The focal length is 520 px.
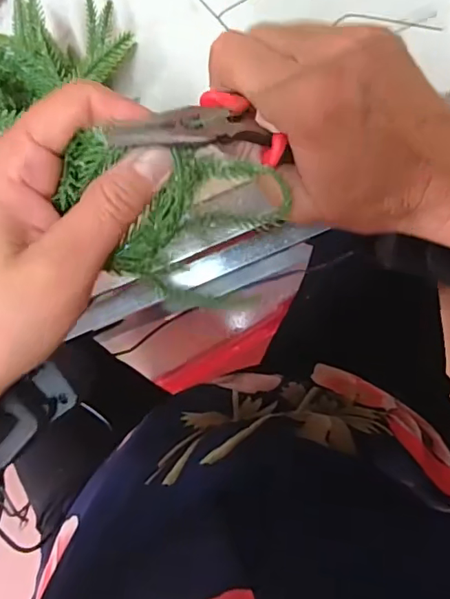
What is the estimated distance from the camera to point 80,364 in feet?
1.973

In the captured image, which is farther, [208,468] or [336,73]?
[208,468]

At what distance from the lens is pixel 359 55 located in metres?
0.185

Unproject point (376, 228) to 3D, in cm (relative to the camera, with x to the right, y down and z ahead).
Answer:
(6.5, -3.2, 22.2)

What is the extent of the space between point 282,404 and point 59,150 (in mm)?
275

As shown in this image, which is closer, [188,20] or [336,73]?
[336,73]

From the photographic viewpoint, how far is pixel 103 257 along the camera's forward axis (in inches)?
7.24

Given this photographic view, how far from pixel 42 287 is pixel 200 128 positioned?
0.079 meters

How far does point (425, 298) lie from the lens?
57.3cm

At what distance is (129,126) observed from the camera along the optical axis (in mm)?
167

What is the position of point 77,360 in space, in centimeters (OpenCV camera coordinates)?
(-17.0, 6.6, 60.4)

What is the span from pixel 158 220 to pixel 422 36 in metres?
0.245

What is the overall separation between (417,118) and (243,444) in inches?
8.49

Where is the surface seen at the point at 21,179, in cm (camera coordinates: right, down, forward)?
(-6.8, -4.1, 16.9)

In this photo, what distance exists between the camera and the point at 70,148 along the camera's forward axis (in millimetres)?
182

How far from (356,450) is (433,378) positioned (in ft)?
0.803

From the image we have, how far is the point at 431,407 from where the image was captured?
543 millimetres

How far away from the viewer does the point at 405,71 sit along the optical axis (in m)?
0.202

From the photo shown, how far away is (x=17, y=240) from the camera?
0.566 feet

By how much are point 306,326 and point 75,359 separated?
0.872 ft
